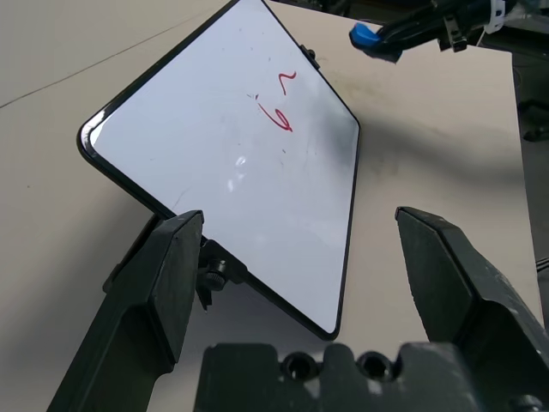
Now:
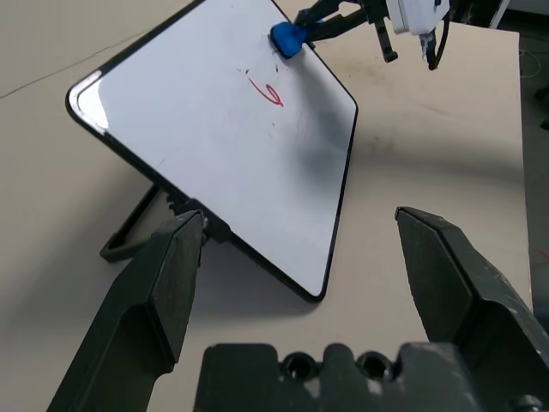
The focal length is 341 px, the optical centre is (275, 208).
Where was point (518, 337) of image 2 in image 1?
on the gripper
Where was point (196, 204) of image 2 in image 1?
[212, 245]
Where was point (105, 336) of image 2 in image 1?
on the gripper
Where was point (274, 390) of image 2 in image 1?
on the gripper
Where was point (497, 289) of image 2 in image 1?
on the gripper
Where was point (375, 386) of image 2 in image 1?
on the gripper
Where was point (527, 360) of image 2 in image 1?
on the gripper
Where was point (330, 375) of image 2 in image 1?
on the gripper
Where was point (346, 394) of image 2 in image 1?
on the gripper
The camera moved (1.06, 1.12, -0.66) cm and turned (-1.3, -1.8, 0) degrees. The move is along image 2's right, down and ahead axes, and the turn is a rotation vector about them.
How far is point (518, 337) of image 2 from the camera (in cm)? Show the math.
Match in image 1: it moves with the camera, so can't triangulate
Estimated depth: about 6.6 cm
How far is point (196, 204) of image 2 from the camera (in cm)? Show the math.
Match in image 1: (212, 245)
Lens distortion: small
With the camera's turn undone = (212, 245) rotated by (1.3, 1.8, 0) degrees = (223, 237)
Parallax in y = 237 - 204 = 33 px
Pixels from centre = 237 - 208 = 29 px
Depth = (focal length * move down - pixels from centre * move ahead) / parallax = (341 * 1.12 - 29 * (-0.66)) / 33 = (381.92 - (-19.14)) / 33 = 401.06 / 33 = 12.2 cm
